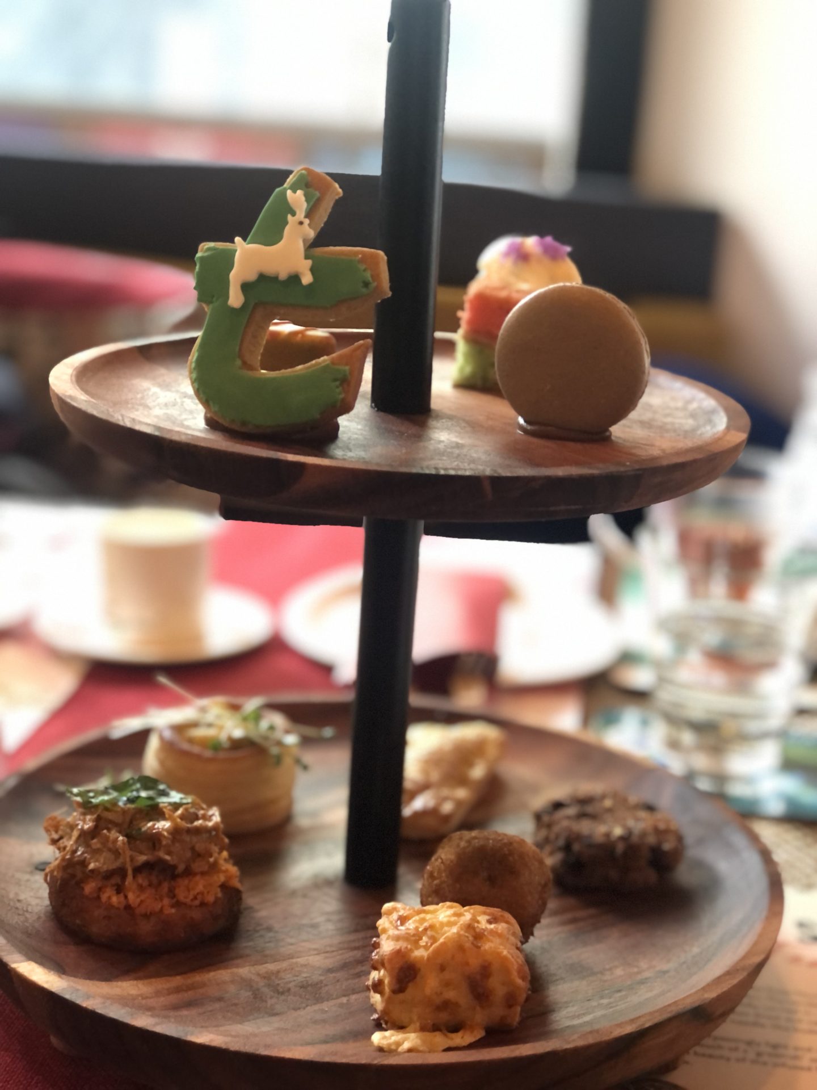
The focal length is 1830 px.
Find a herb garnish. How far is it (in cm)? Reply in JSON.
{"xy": [241, 724], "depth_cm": 66.3}
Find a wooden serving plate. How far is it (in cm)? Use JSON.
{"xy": [400, 450], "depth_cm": 51.1}
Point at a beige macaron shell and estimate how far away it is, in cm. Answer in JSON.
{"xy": [572, 359], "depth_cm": 52.4}
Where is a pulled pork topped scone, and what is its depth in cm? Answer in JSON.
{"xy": [142, 868], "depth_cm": 55.7}
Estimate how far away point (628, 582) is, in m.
1.029
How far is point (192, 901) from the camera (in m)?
0.558
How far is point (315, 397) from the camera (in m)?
0.510
